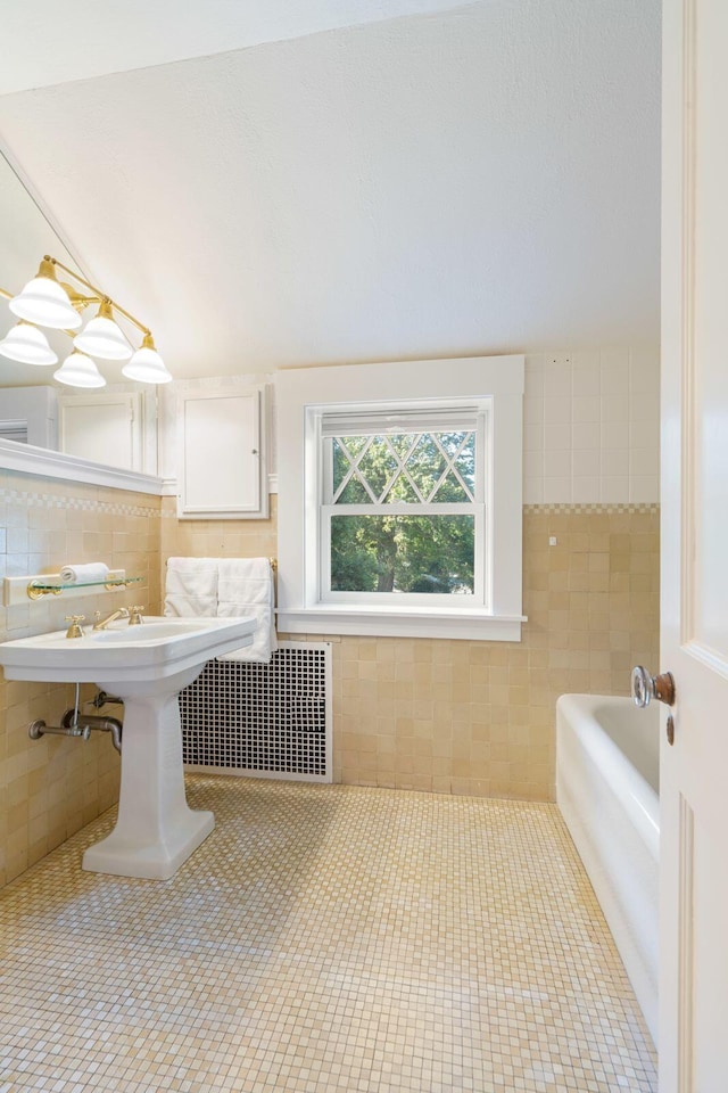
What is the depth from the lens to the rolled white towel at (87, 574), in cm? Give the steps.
Edge pixels: (59, 576), (109, 570)
True span across the line of sight ≈ 18.8 cm
Apparent span = √((109 − 59)² + (576 − 570)²) = 50 px
Focal length ≈ 490 px
Distance = focal length × true span / apparent span = 490 × 18.8 / 50 = 184.2 cm
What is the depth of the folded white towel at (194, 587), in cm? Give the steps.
Edge pixels: (190, 557), (190, 618)
True span across the line of sight ≈ 28.3 cm
Apparent span = 618 − 557 = 61 px
Distance = focal length × true span / apparent span = 490 × 28.3 / 61 = 227.3 cm
